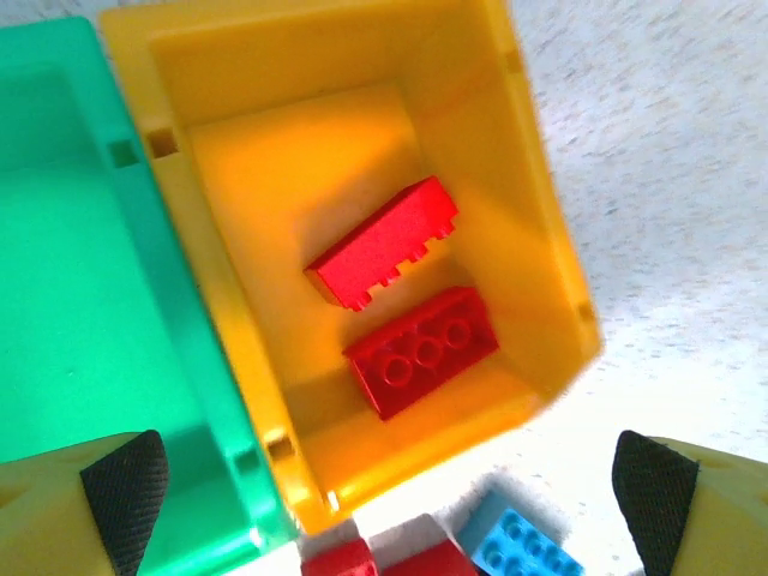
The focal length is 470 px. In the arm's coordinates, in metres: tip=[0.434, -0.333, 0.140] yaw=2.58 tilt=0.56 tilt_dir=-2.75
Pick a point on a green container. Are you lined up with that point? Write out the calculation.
Green container: at (111, 348)
Going straight down, the gripper lands at: (299, 358)
Offset right in the image: about -0.075 m
Offset up in the image: about 0.008 m
Image right, in the arm's axes = (cos(yaw), sin(yaw)) = (cos(2.58), sin(2.58)) = (-0.846, 0.533)
Image up, in the arm's axes = (-sin(yaw), cos(yaw)) = (-0.533, -0.846)
Move = offset right * image right + offset up * image up = -0.075 * (-0.846, 0.533) + 0.008 * (-0.533, -0.846) = (0.059, -0.047) m
New position = tip + move = (0.434, -0.333) + (0.059, -0.047) = (0.493, -0.380) m
Distance to move = sqrt(0.059^2 + (-0.047)^2) = 0.075 m
Lined up (within 0.02 m)? 0.075 >= 0.02, so no
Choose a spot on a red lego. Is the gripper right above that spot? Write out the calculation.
Red lego: at (433, 342)
Going straight down, the gripper lands at: (299, 358)
Offset right in the image: about 0.055 m
Offset up in the image: about 0.007 m
Image right, in the arm's axes = (cos(yaw), sin(yaw)) = (cos(2.58), sin(2.58)) = (-0.846, 0.533)
Image up, in the arm's axes = (-sin(yaw), cos(yaw)) = (-0.533, -0.846)
Move = offset right * image right + offset up * image up = 0.055 * (-0.846, 0.533) + 0.007 * (-0.533, -0.846) = (-0.050, 0.023) m
New position = tip + move = (0.434, -0.333) + (-0.050, 0.023) = (0.384, -0.310) m
Distance to move = sqrt((-0.050)^2 + 0.023^2) = 0.055 m
Lined up (within 0.02 m)? 0.055 >= 0.02, so no
